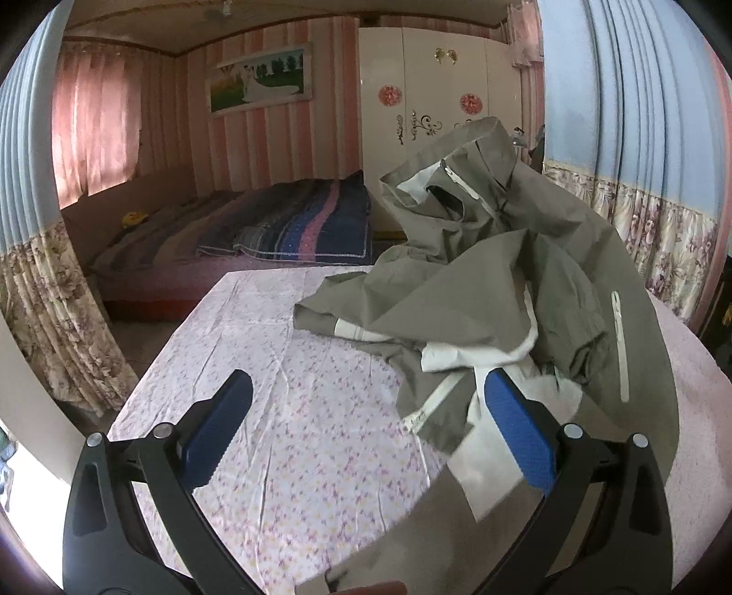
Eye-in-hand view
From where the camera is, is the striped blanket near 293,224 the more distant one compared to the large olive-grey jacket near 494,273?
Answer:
yes
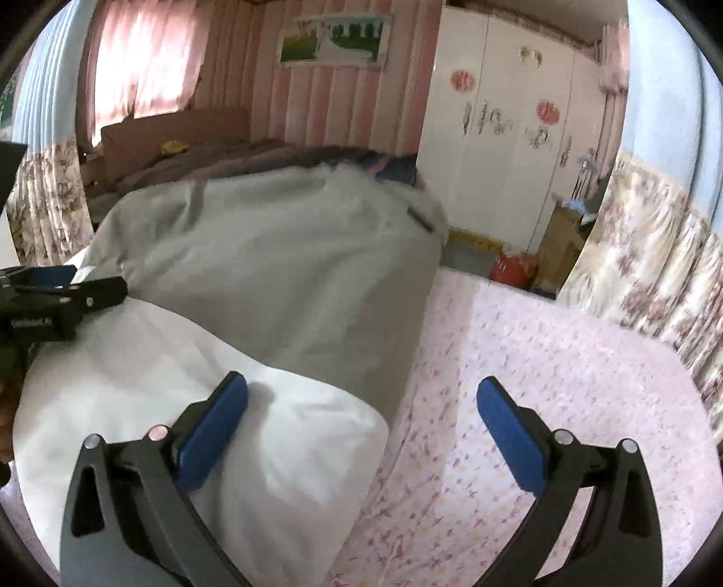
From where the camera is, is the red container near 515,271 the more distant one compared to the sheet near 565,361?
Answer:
yes
